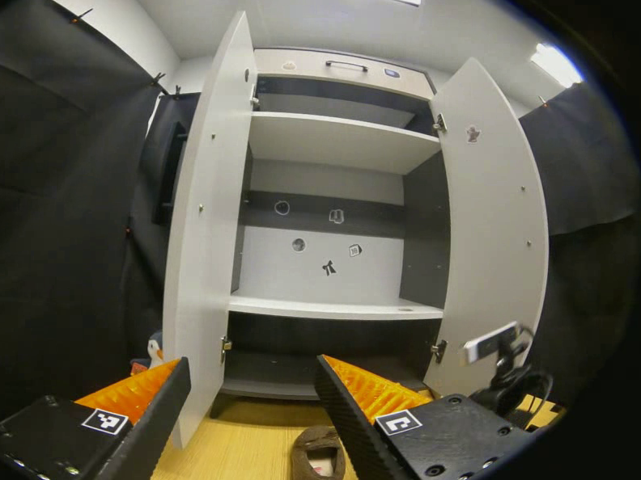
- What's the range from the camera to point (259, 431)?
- 38.9 centimetres
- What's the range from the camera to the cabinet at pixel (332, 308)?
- 50.5 centimetres
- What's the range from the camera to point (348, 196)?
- 78.8 centimetres
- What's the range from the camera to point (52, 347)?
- 37.4 centimetres
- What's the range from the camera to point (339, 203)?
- 78.2 centimetres
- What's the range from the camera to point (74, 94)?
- 39.7 centimetres
